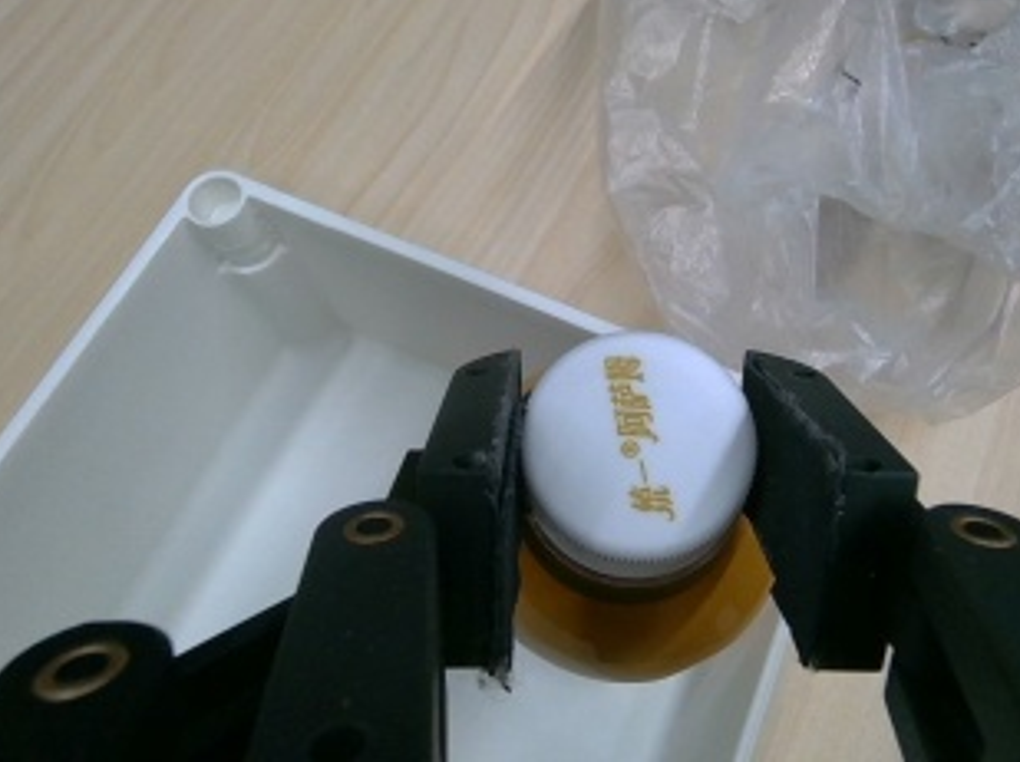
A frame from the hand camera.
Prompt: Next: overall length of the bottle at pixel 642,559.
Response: about 49 millimeters

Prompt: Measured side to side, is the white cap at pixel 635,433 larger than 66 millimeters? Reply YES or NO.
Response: NO

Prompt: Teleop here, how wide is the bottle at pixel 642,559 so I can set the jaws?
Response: about 26 millimeters

